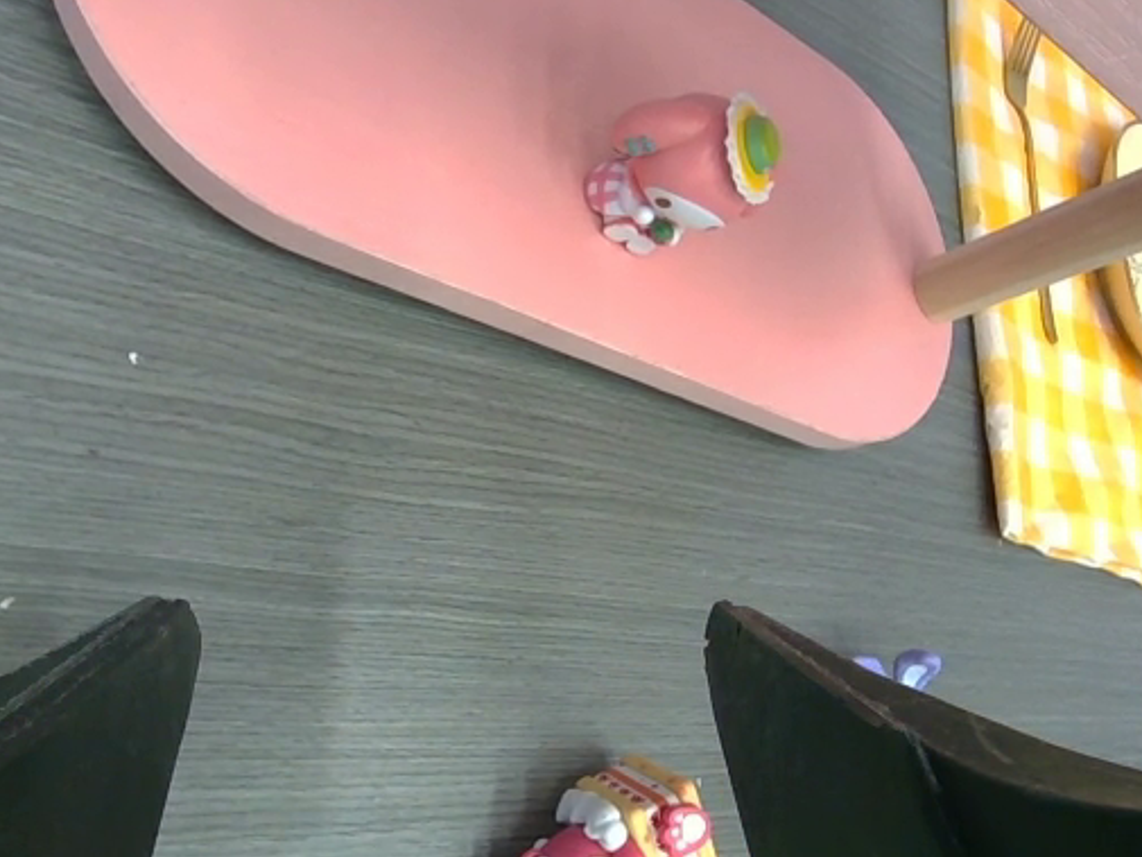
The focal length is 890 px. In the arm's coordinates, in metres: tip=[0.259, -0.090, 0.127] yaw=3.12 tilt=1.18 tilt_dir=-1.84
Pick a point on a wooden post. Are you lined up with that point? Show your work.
Wooden post: pixel (1136, 211)
Spot straight below the gripper: (238, 658)
Gap right in the image: about 0.291 m
Gap up in the image: about 0.166 m
Image right, in the arm's axes = (cos(yaw), sin(yaw)) = (cos(3.12), sin(3.12)) = (-1.000, 0.022)
Image up, in the arm's axes = (-sin(yaw), cos(yaw)) = (-0.022, -1.000)
Move = gap right * image right + gap up * image up = 0.291 * (-1.000, 0.022) + 0.166 * (-0.022, -1.000) = (-0.295, -0.160) m
Goal = tip + move = (0.259, -0.090) + (-0.295, -0.160) = (-0.036, -0.250) m
Length of the move = sqrt((-0.295)^2 + (-0.160)^2) = 0.336 m
Lined up (within 0.02 m)? 0.336 >= 0.02, so no
